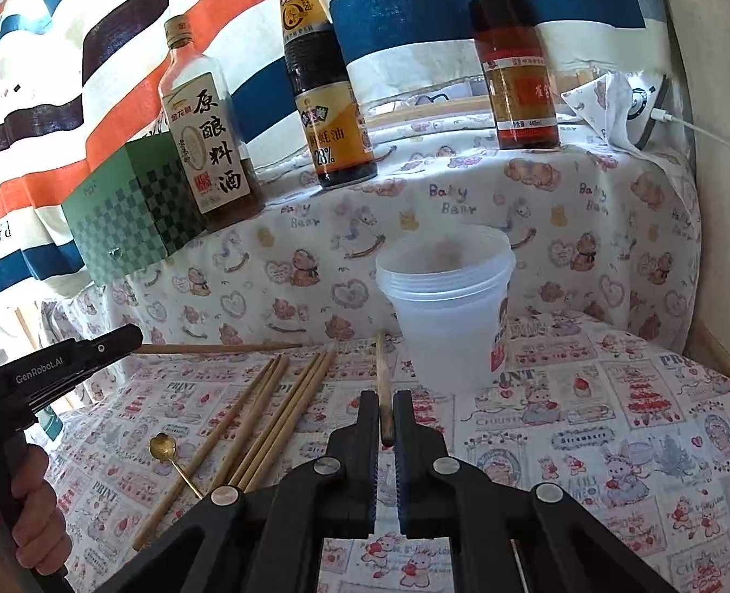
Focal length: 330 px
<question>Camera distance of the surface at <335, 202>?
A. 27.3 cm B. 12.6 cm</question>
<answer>A.</answer>
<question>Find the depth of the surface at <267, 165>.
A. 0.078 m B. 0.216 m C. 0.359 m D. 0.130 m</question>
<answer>C.</answer>
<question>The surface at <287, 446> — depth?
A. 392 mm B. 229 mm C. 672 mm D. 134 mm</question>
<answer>B.</answer>
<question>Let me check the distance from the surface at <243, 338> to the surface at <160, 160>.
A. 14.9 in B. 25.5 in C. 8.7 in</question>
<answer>C.</answer>
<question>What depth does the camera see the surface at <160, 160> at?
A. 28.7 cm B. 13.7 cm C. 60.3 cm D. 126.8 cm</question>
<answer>A.</answer>
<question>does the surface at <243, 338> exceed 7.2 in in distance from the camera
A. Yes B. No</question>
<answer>A.</answer>
